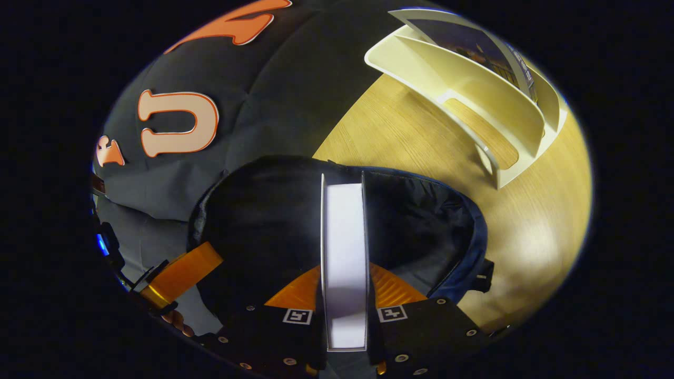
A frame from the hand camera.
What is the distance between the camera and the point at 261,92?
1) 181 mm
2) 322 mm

2

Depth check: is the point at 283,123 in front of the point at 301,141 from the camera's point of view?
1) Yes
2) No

1

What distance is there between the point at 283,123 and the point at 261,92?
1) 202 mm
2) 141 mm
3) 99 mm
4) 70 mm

2

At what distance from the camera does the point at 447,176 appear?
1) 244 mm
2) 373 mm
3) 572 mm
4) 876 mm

1

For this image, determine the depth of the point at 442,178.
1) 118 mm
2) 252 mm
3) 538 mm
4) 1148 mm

2

